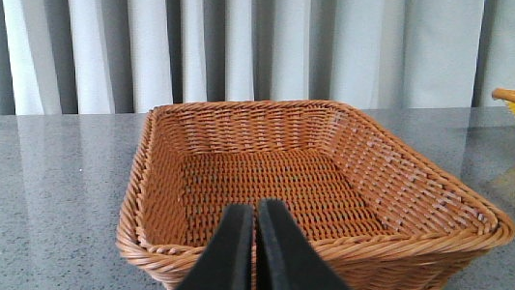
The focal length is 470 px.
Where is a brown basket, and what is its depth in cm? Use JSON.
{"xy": [393, 222], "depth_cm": 39.2}
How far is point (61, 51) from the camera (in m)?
0.748
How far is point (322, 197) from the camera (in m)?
0.450
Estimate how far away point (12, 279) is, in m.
0.335
